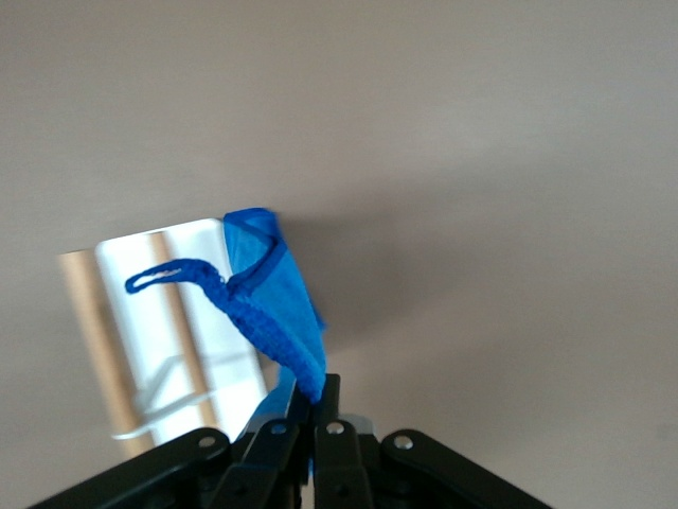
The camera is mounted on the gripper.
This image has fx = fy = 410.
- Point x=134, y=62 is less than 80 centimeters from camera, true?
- Yes
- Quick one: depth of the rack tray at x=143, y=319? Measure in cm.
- 36.7 centimeters
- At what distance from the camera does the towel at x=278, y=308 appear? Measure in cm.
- 18.1 centimeters
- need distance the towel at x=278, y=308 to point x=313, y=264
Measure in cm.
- 21.9 centimeters
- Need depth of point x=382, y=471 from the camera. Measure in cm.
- 10.8 centimeters
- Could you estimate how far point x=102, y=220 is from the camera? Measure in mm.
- 364 millimeters
